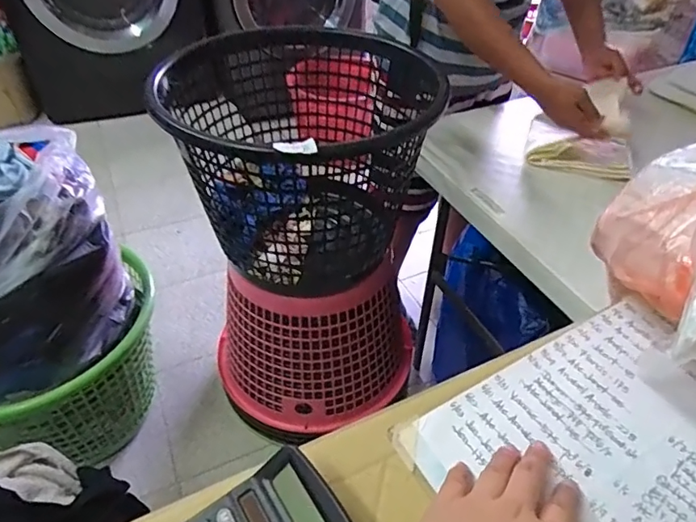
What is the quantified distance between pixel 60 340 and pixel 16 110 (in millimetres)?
1695

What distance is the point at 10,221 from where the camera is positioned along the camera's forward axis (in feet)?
2.25

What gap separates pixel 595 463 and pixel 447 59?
0.86 m

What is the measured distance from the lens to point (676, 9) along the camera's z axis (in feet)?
4.46

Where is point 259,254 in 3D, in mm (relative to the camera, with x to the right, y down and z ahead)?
(-152, -10, 870)

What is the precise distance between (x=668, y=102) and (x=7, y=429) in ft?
4.97

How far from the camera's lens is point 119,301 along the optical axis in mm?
948

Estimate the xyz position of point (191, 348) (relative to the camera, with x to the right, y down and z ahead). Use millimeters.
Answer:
(-409, 229, 1327)

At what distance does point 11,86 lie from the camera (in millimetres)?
1989

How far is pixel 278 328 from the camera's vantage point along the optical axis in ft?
3.10

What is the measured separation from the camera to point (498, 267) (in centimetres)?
109.0

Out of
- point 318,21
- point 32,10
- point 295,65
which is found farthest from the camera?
point 318,21

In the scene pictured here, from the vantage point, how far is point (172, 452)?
43.88 inches

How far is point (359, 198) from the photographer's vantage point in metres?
0.75

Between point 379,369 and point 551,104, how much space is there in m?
0.61

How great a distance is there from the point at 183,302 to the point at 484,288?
819mm

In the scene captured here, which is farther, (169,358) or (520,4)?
(169,358)

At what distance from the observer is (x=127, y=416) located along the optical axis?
107.5 centimetres

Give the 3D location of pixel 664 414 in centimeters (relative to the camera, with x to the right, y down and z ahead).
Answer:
(25.0, 12.2, 40.1)

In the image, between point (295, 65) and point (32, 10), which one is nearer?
point (295, 65)

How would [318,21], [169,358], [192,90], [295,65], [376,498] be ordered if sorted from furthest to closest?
[318,21] → [169,358] → [295,65] → [192,90] → [376,498]

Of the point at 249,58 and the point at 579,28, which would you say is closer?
the point at 249,58

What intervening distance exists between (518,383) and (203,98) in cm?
73.2
